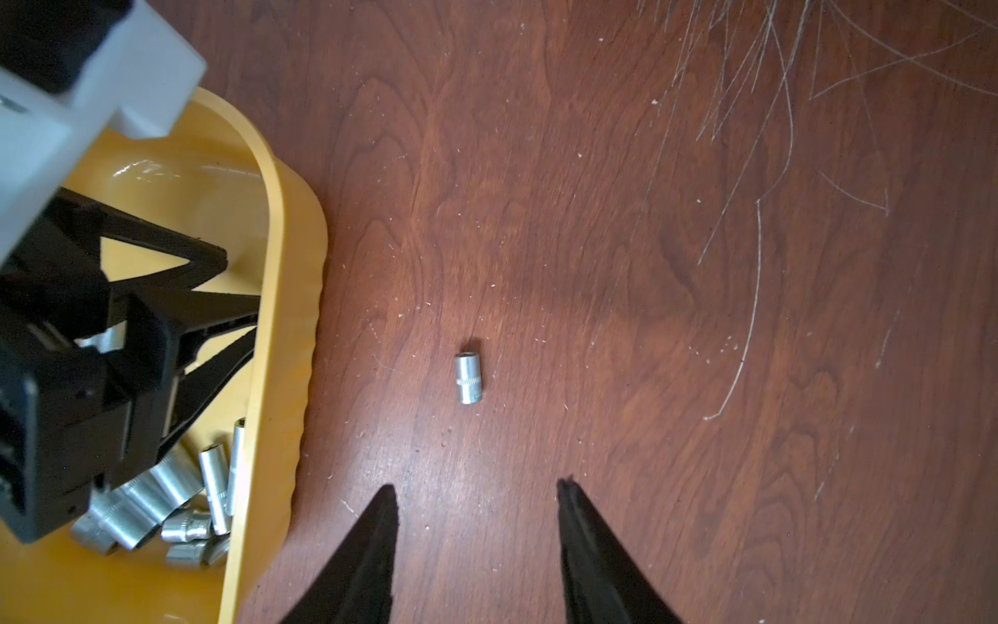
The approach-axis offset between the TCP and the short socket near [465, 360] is 9.2 centimetres.
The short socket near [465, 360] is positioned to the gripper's left.
